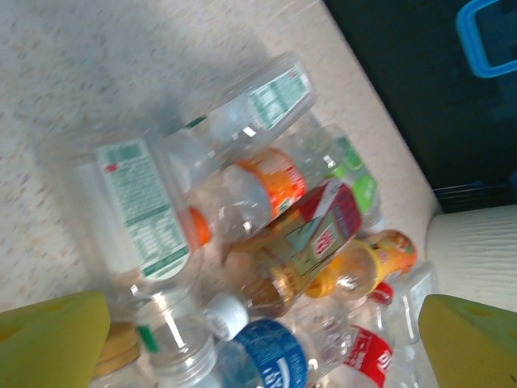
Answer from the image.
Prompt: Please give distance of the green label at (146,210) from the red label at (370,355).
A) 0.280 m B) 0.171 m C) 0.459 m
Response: A) 0.280 m

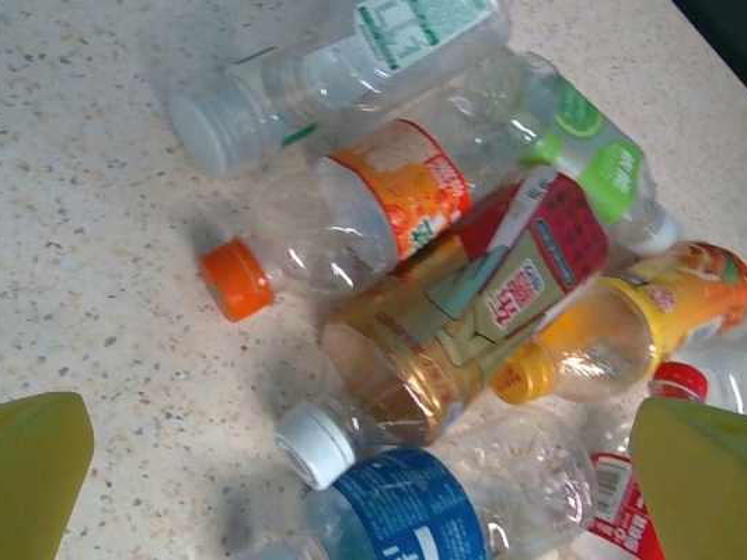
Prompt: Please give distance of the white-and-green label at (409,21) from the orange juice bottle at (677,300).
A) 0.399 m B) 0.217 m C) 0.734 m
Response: B) 0.217 m

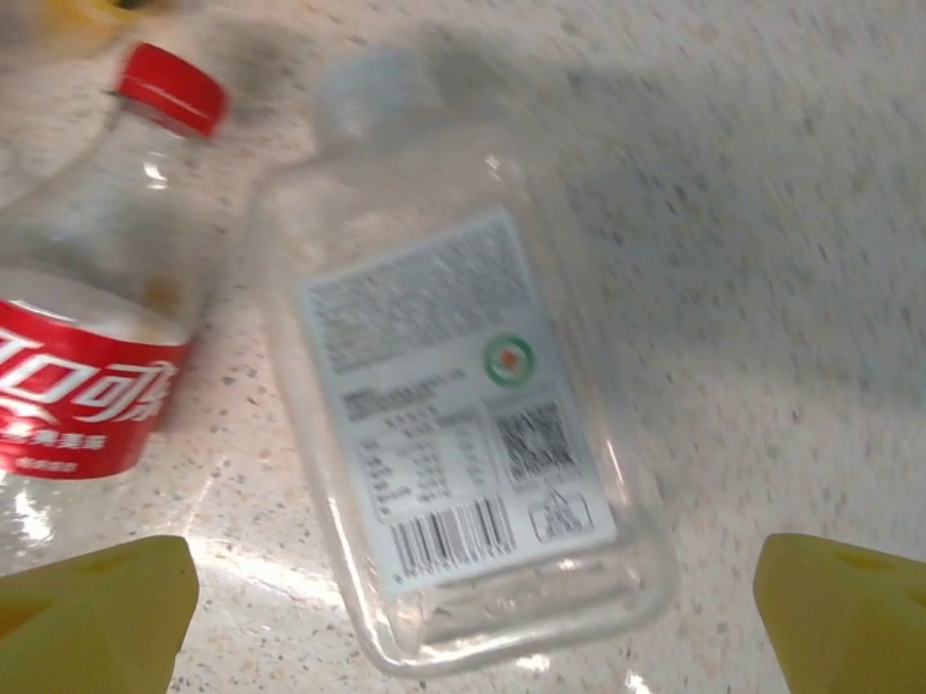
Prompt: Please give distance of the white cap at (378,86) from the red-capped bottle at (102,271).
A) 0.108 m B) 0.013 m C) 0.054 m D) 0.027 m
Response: A) 0.108 m

